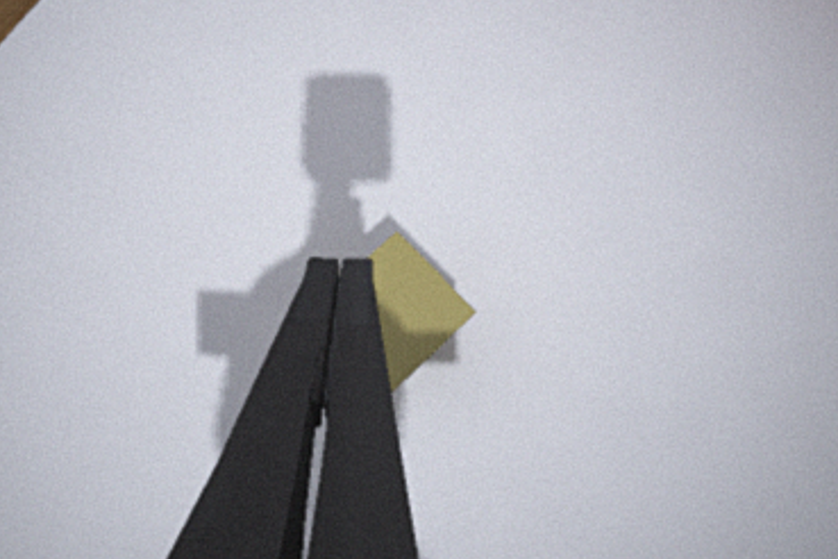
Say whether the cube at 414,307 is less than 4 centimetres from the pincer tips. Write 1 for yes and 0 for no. 0
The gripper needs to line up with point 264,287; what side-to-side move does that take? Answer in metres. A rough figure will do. left by 0.04 metres
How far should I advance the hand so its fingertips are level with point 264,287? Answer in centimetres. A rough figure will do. 7 centimetres
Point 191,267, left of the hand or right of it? left
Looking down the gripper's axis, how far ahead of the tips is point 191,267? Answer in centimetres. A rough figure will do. 8 centimetres
